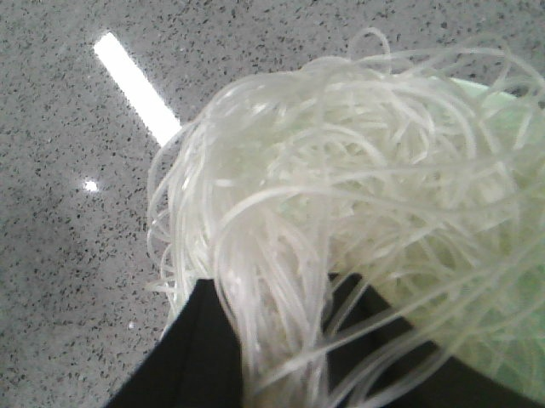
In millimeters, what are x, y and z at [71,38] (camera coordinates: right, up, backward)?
(-137, 105, -282)

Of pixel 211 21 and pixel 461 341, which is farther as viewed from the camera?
pixel 211 21

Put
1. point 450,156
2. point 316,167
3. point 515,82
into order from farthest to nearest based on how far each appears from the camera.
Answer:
point 515,82, point 450,156, point 316,167

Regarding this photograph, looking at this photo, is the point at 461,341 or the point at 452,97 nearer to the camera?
the point at 461,341

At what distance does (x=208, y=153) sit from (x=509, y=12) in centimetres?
15.3

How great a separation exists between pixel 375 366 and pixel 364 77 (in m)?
0.095

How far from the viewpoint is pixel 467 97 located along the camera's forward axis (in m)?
0.163

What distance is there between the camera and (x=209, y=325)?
84 mm

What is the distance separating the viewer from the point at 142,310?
0.216 metres

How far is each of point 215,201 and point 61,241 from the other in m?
0.175

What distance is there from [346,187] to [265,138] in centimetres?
2.8

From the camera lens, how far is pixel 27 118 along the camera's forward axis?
28.0cm

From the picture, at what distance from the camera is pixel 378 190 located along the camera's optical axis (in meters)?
0.117

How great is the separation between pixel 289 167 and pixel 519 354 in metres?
0.095

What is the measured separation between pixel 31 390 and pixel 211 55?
8.25 inches

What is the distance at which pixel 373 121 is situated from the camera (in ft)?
0.445

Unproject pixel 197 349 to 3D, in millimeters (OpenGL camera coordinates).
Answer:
(-14, -29, -78)

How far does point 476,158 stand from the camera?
144 millimetres

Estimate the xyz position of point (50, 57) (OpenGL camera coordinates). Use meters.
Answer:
(-0.153, 0.094, -0.285)

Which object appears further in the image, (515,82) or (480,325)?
(515,82)

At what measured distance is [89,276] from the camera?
0.764ft

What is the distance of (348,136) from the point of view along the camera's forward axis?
123 millimetres

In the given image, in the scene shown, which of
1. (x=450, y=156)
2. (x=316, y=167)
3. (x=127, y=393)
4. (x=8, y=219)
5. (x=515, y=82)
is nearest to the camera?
(x=127, y=393)
